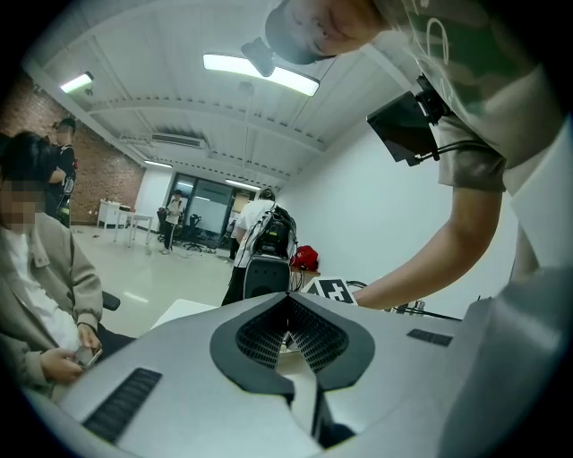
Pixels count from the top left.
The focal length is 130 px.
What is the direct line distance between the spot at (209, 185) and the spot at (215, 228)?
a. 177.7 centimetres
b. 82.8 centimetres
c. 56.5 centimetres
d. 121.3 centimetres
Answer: d
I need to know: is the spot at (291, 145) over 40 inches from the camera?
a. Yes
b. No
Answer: a
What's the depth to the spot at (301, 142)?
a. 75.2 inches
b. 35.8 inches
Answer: a
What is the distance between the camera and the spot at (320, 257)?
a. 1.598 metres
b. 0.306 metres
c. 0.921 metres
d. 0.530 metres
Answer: a
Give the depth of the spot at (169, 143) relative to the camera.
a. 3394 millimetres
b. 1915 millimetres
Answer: b
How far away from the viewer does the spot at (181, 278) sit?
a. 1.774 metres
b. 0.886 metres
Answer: a
